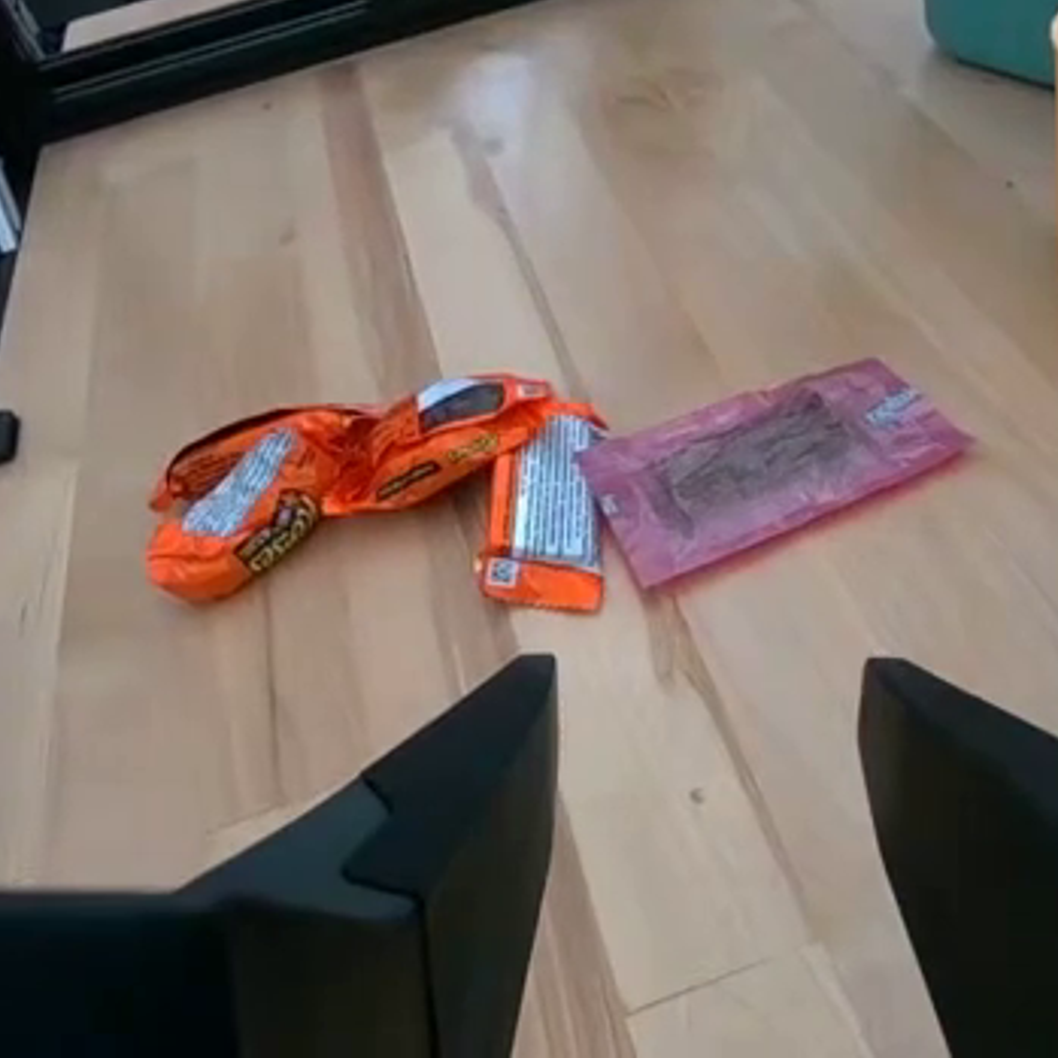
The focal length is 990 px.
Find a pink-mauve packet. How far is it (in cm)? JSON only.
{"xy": [710, 483], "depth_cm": 31.0}
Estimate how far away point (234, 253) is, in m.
0.453
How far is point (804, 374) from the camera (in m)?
0.340
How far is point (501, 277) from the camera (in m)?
0.407
